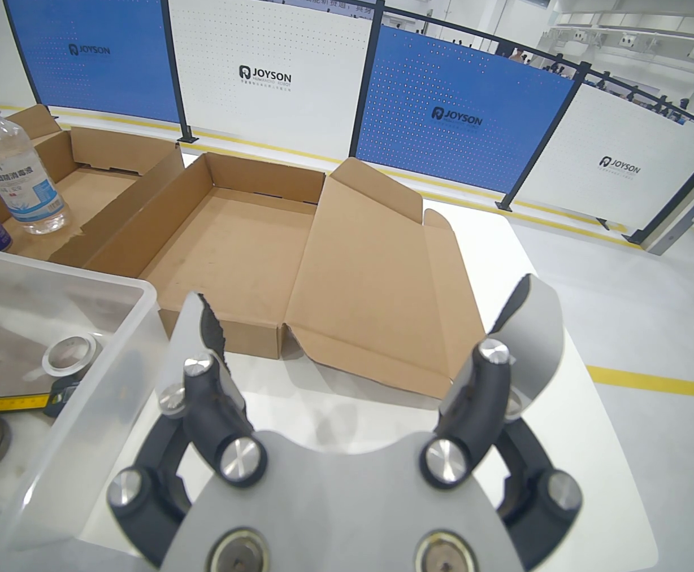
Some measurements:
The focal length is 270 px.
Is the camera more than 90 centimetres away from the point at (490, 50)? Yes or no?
yes

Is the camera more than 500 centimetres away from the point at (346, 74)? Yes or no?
no

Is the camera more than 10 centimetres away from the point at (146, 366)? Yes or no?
yes

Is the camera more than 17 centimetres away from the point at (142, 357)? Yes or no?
yes

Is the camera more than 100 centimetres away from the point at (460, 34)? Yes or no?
yes

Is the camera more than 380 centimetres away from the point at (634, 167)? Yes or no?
no

